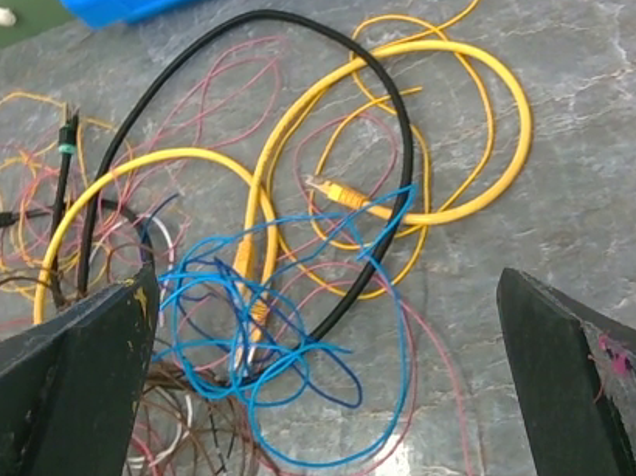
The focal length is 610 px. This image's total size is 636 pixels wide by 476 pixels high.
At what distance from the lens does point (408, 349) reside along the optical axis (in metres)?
0.318

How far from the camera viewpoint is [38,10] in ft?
1.814

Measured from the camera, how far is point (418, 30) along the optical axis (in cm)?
38.3

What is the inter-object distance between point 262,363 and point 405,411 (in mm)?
87

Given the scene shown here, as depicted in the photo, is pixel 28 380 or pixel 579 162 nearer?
pixel 28 380

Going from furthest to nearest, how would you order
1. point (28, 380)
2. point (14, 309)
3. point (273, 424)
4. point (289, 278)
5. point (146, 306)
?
point (14, 309), point (289, 278), point (273, 424), point (146, 306), point (28, 380)

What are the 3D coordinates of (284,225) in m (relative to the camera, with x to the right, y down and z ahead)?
(-0.020, -0.008, 0.377)

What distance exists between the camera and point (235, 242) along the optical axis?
390 mm

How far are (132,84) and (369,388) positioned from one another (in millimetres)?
321

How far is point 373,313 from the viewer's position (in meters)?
0.332

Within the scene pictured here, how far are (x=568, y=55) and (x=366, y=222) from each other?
14.8 cm

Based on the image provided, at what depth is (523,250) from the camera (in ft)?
1.008

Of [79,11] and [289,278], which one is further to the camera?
[79,11]

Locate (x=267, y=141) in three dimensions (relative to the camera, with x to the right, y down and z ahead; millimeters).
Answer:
(-33, -63, 393)

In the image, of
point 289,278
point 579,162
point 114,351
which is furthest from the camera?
point 289,278

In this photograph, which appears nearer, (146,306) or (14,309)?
(146,306)

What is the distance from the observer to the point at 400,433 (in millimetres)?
306

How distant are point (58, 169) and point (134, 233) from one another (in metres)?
0.114

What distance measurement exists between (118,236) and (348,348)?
7.81 inches

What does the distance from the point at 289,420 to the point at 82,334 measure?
0.241 meters

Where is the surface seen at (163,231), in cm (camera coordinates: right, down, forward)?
(-10.4, -0.5, 41.2)

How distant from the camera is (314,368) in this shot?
33.8 centimetres

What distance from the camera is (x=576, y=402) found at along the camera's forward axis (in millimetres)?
104
